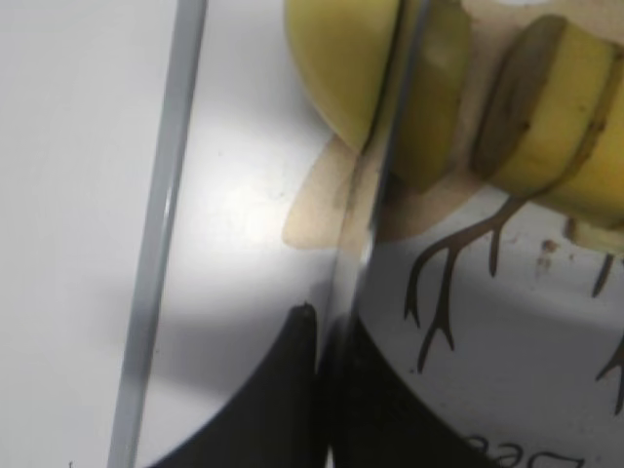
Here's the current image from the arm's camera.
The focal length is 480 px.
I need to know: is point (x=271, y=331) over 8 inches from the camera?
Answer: No
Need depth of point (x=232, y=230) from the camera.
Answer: 4.4 inches
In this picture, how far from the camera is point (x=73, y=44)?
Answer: 4.2 inches
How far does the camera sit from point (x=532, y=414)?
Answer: 4.6 inches
